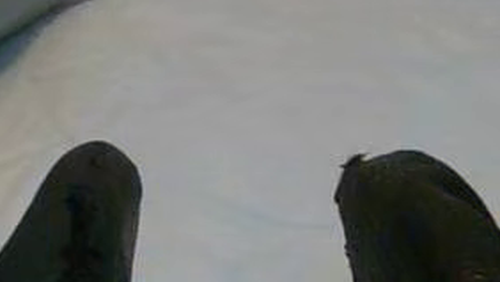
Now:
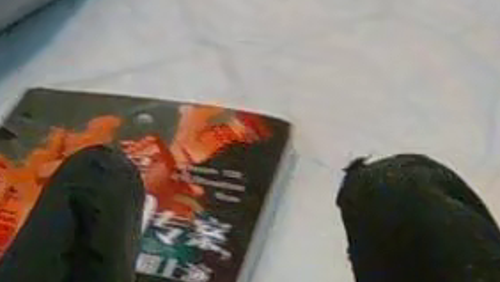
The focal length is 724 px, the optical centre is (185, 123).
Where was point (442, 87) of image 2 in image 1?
[310, 52]
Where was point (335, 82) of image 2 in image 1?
[239, 56]
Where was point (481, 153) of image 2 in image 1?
[340, 82]
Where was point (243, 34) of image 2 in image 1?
[169, 37]
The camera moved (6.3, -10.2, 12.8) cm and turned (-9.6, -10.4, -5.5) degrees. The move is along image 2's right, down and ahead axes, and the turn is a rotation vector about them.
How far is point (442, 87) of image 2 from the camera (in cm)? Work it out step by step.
In image 1: (310, 52)
Lens distortion: small
With the camera's turn undone = (310, 52) rotated by (9.6, 10.4, 5.5) degrees = (471, -61)
Shift in y = -61 - 87 = -148 px
Pixels from centre = -61 - 123 = -184 px
Depth = (focal length * move down - pixels from centre * move ahead) / shift = (724 * (-10.2) - (-184) * 12.8) / (-148) = (-7384.8 - (-2355.2)) / (-148) = -5029.6 / (-148) = 34.0 cm
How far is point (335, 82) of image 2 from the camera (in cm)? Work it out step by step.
In image 1: (239, 56)
Lens distortion: small
With the camera's turn undone = (239, 56) rotated by (9.6, 10.4, 5.5) degrees = (391, -61)
Shift in y = -61 - 82 = -143 px
Pixels from centre = -61 - 123 = -184 px
Depth = (focal length * move down - pixels from centre * move ahead) / shift = (724 * (-10.2) - (-184) * 12.8) / (-143) = (-7384.8 - (-2355.2)) / (-143) = -5029.6 / (-143) = 35.2 cm
